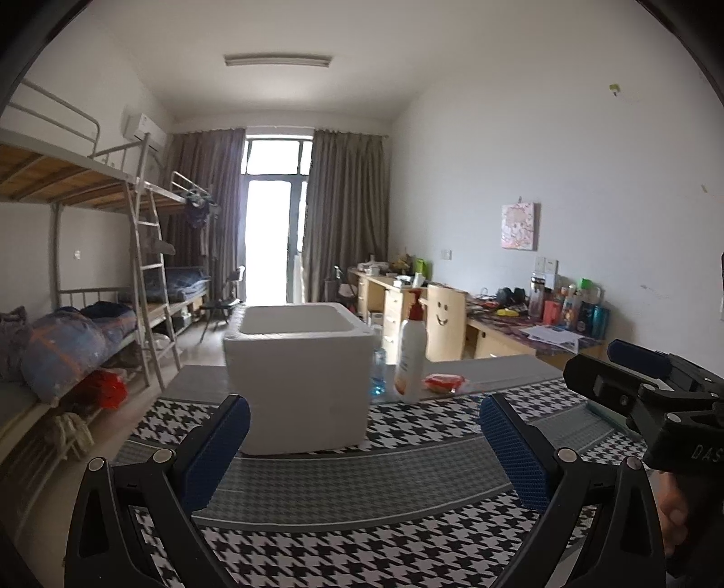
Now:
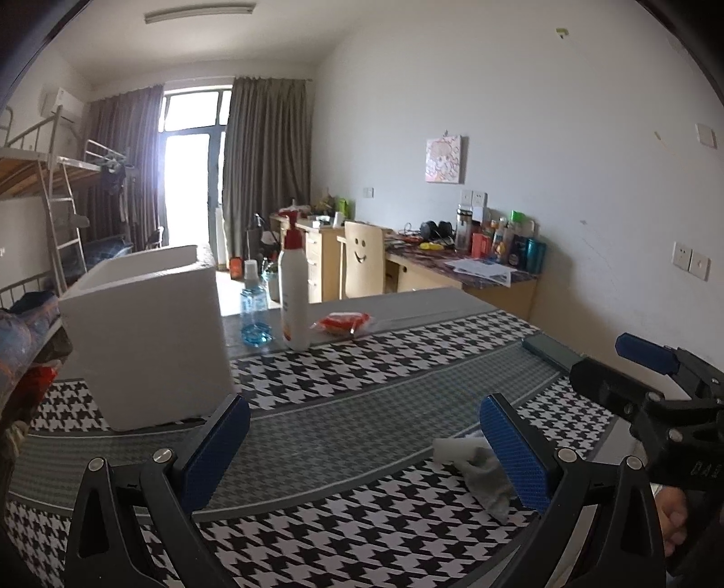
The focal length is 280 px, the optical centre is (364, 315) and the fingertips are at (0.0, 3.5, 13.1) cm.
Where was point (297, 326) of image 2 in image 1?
[413, 384]
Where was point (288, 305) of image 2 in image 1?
[407, 365]
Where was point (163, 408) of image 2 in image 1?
[302, 440]
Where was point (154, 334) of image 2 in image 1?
[315, 381]
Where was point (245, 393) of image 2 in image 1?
[370, 434]
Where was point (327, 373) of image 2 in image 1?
[435, 423]
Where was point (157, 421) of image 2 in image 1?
[290, 450]
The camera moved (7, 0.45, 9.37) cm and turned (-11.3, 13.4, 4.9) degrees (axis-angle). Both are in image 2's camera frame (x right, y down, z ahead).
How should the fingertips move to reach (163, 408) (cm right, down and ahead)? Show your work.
Match in image 1: (302, 440)
Lens distortion: too large to triangulate
Estimated depth ~ 22.5 cm
Right of the camera ~ -21.1 cm
Down from the camera ~ 9.8 cm
From the fingertips = (right, down, depth) - fingertips = (-21.1, 9.8, 22.5) - (0.0, 3.5, 13.1) = (-21.1, 6.3, 9.4) cm
Would closing now pinch that exact spot? no
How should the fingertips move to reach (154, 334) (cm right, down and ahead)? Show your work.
Match in image 1: (315, 381)
Lens distortion: too large to triangulate
Estimated depth ~ 19.9 cm
Right of the camera ~ -18.8 cm
Down from the camera ~ 1.7 cm
From the fingertips = (right, down, depth) - fingertips = (-18.8, 1.7, 19.9) - (0.0, 3.5, 13.1) = (-18.8, -1.8, 6.8) cm
Would closing now pinch that exact spot? no
